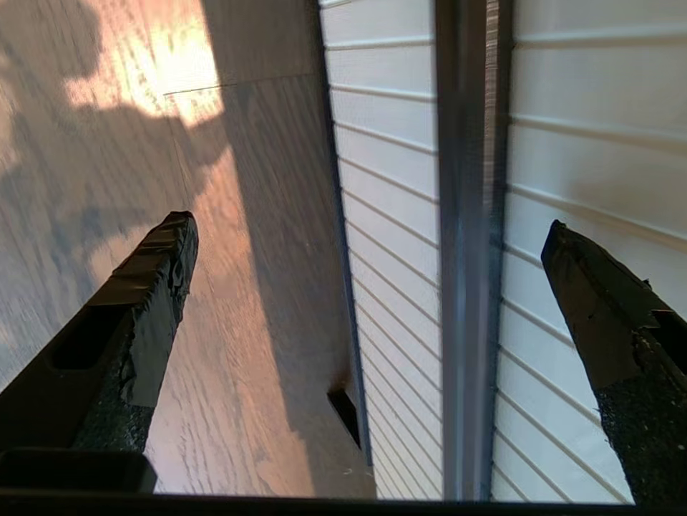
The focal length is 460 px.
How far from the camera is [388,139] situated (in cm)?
21.7

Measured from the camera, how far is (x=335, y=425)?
535mm

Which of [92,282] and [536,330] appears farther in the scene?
[92,282]

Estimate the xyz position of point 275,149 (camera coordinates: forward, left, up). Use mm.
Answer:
(391, 58, 92)

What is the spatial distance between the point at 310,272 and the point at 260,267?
5.1cm

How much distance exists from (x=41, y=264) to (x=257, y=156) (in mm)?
189

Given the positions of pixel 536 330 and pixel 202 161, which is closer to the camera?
pixel 536 330

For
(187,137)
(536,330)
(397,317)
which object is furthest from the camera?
(187,137)

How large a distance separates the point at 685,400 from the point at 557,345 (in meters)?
0.077

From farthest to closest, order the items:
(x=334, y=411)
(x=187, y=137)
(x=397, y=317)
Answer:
(x=334, y=411)
(x=187, y=137)
(x=397, y=317)

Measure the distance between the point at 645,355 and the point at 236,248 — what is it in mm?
359

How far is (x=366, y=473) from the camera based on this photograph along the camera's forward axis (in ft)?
1.914

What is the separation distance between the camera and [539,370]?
0.162 meters

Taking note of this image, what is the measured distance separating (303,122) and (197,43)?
10.2cm

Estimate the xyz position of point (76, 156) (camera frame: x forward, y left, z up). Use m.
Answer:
(0.331, 0.197, 0.074)

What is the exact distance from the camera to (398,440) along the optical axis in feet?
1.040

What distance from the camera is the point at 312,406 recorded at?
511mm

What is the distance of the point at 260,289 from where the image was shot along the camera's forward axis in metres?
0.433

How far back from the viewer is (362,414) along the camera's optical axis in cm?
39.8

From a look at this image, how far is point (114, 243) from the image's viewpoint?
1.196 ft

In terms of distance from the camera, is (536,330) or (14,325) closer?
(536,330)

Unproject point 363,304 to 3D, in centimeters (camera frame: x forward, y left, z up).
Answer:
(32.1, -1.3, -3.2)

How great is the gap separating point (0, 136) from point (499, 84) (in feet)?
1.087
